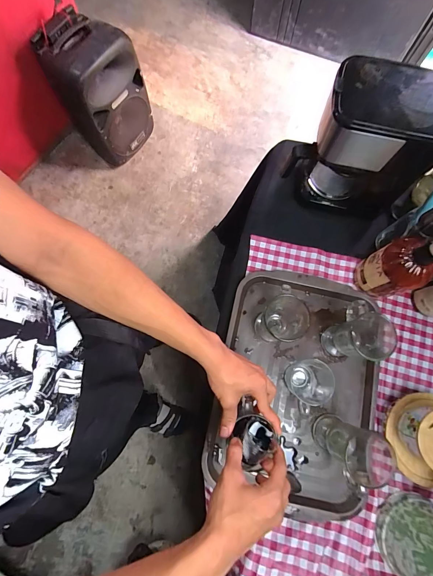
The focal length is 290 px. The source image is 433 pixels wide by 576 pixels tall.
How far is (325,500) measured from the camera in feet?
1.702

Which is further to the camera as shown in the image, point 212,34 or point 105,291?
point 212,34

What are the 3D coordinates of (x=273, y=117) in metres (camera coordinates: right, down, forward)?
(0.290, -0.870, 1.466)

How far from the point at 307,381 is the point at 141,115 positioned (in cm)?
126.2

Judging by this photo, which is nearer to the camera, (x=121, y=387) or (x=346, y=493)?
(x=121, y=387)

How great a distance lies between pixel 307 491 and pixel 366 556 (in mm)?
121

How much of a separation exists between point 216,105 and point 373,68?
121.7 centimetres

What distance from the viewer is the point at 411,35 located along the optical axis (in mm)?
1398

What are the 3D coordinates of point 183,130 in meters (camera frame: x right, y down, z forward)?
(-0.158, -0.773, 1.425)

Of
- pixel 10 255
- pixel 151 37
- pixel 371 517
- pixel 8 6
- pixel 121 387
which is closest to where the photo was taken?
pixel 10 255

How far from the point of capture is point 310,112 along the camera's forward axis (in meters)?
1.413

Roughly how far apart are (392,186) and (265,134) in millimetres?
1041

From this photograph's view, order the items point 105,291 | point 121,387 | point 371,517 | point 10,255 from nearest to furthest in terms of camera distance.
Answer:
1. point 10,255
2. point 105,291
3. point 121,387
4. point 371,517

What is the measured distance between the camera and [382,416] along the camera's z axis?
556 millimetres

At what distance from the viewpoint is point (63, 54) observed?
930 mm

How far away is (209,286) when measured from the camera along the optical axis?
4.329 feet

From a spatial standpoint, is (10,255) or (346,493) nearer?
(10,255)

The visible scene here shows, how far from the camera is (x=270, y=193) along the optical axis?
66.9 centimetres

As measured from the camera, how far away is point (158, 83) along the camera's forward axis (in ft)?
4.811

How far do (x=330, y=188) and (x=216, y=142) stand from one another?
0.998 metres

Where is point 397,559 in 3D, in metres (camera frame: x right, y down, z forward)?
(0.282, 0.423, 0.453)

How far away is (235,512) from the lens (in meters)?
0.316

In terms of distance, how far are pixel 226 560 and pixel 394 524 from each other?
35.6 cm
